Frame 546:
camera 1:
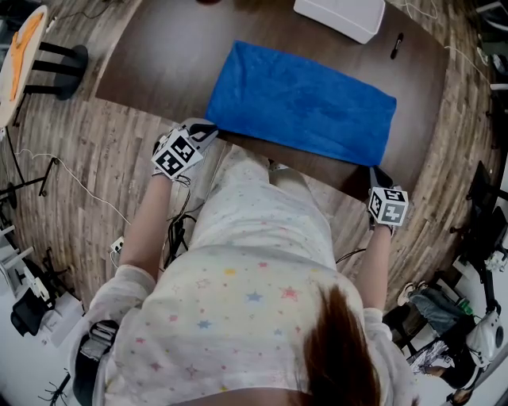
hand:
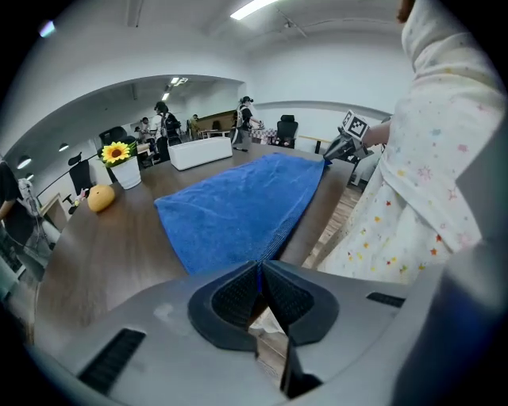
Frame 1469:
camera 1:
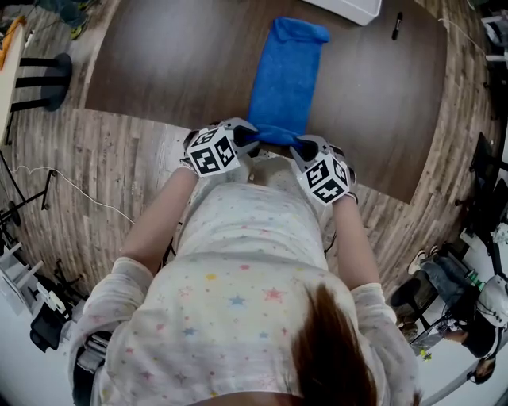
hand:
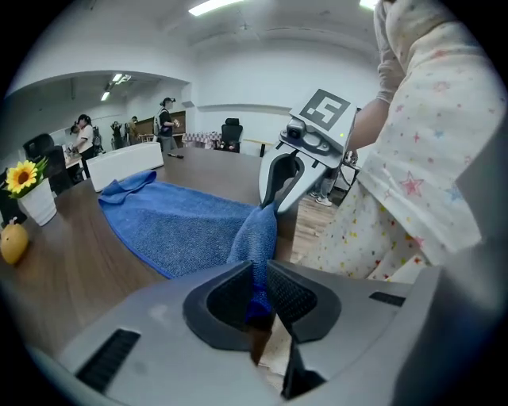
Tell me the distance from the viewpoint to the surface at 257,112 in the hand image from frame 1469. ~223.2 centimetres.
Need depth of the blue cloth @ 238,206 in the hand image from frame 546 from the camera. ~22.4 centimetres.
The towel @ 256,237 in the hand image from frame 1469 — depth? ~12.6 centimetres.
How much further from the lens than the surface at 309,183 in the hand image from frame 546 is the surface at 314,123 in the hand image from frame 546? ~183.8 centimetres.
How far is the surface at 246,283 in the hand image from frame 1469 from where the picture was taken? ~9.0 centimetres.
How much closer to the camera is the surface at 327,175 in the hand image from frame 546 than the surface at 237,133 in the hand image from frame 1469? 212.5 centimetres.
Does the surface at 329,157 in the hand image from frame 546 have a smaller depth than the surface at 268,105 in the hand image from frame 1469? Yes.
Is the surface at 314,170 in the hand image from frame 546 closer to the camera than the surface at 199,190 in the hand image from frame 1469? No.
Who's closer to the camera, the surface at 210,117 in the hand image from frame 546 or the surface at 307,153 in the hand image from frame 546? The surface at 307,153 in the hand image from frame 546.
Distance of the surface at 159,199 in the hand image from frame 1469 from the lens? ~19.9 centimetres.
